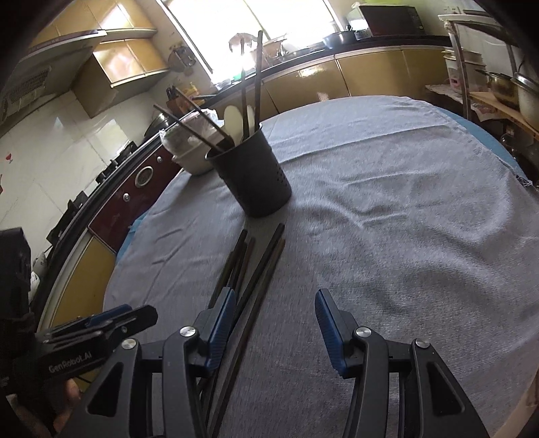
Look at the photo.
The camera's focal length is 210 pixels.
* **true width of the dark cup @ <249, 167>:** 6.8 cm
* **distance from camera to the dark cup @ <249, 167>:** 22.3 cm
